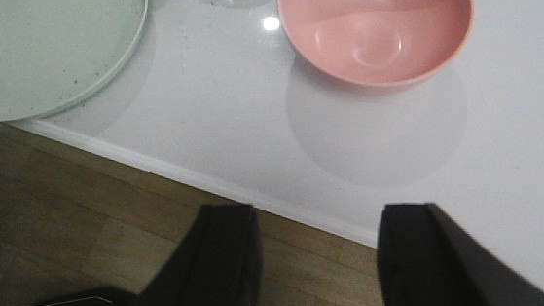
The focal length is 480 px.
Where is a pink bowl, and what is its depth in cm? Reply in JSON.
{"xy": [375, 4], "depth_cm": 37.8}
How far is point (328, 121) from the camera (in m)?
0.36
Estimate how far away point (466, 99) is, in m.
0.37
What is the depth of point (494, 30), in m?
0.39
